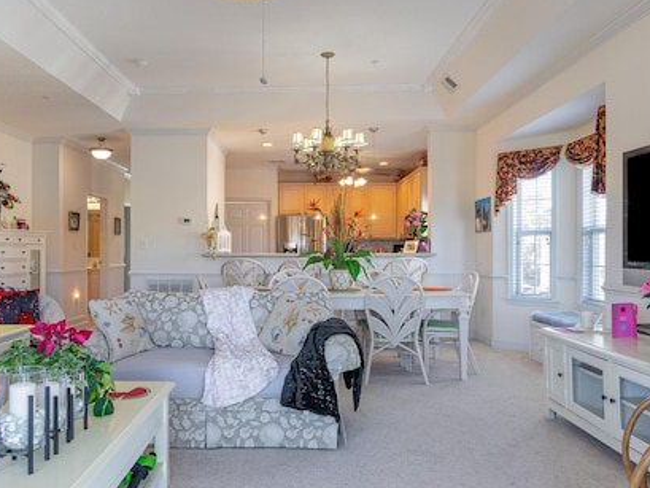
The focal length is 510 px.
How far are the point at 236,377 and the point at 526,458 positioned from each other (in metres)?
1.67

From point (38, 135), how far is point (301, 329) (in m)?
5.03

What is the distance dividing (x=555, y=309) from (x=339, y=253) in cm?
280

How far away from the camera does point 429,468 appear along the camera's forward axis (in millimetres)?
2760

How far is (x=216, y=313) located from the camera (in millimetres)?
3442

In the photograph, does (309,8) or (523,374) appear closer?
(309,8)

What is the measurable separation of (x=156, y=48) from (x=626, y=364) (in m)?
4.36

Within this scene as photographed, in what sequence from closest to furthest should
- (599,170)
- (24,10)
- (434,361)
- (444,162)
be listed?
(24,10)
(599,170)
(434,361)
(444,162)

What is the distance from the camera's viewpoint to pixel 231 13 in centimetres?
395

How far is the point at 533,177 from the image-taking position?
5.68 metres

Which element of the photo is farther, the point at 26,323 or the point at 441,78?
the point at 441,78

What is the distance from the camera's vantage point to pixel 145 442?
211cm

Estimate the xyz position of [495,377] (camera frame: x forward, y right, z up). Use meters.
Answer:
(4.70, 1.50, -1.19)

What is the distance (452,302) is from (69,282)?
5.17 meters

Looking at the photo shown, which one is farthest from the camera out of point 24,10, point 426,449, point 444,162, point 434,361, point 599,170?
point 444,162

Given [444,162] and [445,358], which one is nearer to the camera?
[445,358]

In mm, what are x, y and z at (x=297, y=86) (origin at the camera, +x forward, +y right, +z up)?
(5806, -320, 1791)

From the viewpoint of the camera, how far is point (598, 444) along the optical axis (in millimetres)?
3153

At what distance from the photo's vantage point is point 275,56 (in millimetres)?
4876

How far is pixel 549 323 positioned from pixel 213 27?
4002 millimetres

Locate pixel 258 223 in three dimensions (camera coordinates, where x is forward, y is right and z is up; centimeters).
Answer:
(944, -126, 39)

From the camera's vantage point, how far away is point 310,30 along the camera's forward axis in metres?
4.32

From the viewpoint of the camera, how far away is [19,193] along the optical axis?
6.12 metres
